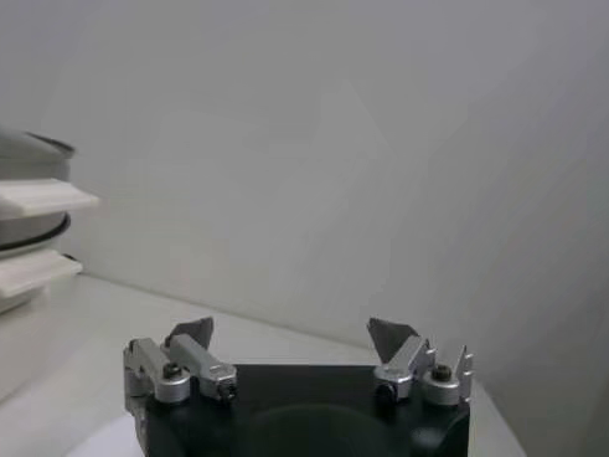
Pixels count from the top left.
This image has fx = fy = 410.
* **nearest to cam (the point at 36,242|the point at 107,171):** The point at 36,242
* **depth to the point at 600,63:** 51.5 cm
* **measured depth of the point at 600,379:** 59.1 cm
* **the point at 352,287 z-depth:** 60.1 cm
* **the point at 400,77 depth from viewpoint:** 53.9 cm
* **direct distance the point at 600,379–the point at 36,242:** 70.7 cm
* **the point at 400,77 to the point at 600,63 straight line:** 23.0 cm
